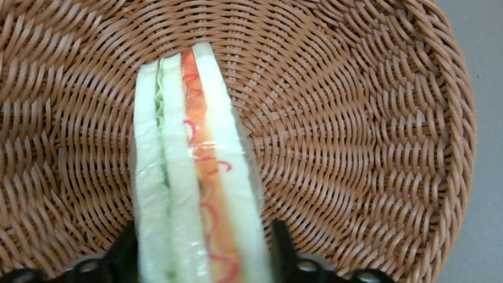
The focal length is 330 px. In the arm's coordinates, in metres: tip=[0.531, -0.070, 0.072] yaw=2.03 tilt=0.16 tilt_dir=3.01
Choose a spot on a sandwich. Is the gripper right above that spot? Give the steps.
Sandwich: pixel (193, 193)
Going straight down, the gripper lands at: (209, 235)
Gap right in the picture ≈ -0.007 m
Gap up in the picture ≈ 0.026 m
Picture right, in the arm's axes = (cos(yaw), sin(yaw)) = (cos(2.03), sin(2.03)) = (-0.443, 0.896)
Picture up, in the arm's axes = (-sin(yaw), cos(yaw)) = (-0.896, -0.443)
Move = gap right * picture right + gap up * picture up = -0.007 * (-0.443, 0.896) + 0.026 * (-0.896, -0.443) = (-0.020, -0.018) m
Goal = tip + move = (0.531, -0.070) + (-0.020, -0.018) = (0.511, -0.088) m
Distance to move = sqrt((-0.020)^2 + (-0.018)^2) = 0.027 m
Lined up (within 0.02 m)? 0.027 >= 0.02, so no
